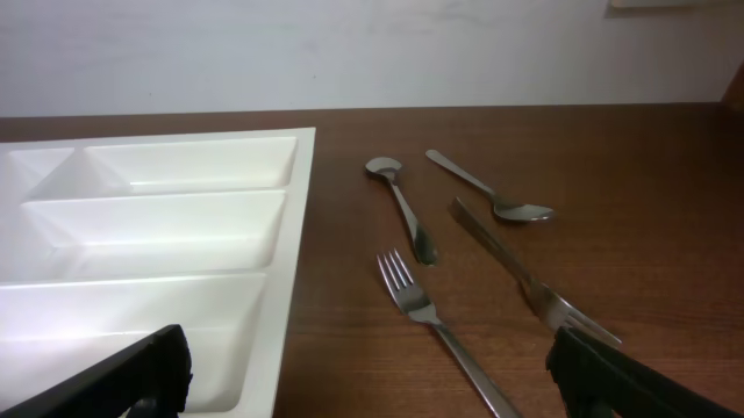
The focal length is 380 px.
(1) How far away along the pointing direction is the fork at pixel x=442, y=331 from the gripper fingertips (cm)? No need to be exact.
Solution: 14 cm.
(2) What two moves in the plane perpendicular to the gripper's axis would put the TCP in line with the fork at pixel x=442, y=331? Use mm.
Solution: 52 mm to the right, 124 mm down.
